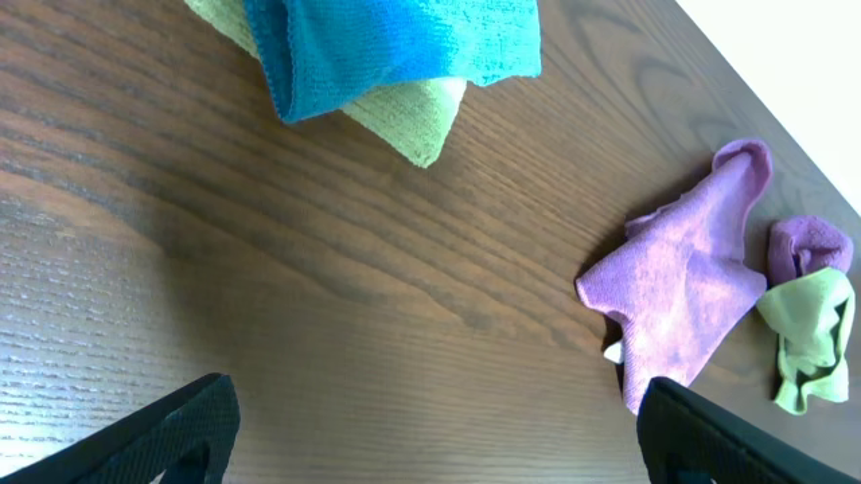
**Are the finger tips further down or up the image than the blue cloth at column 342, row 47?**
down

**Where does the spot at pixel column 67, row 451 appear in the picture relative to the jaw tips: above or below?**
below

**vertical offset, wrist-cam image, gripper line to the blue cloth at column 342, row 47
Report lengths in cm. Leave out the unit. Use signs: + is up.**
6.6

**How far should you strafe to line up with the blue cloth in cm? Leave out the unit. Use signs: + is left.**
3.3

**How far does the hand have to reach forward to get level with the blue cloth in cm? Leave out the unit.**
10.4

